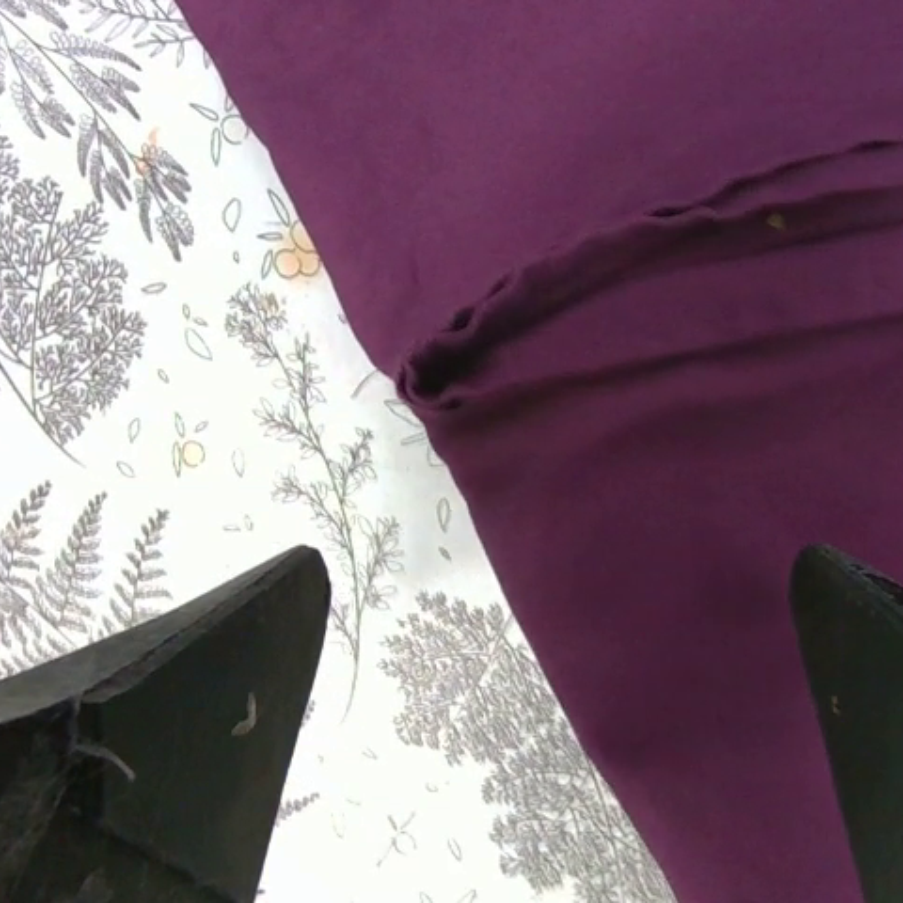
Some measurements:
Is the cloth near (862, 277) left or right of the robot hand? For the cloth near (862, 277), it's right.
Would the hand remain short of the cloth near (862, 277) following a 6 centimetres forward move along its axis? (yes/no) no
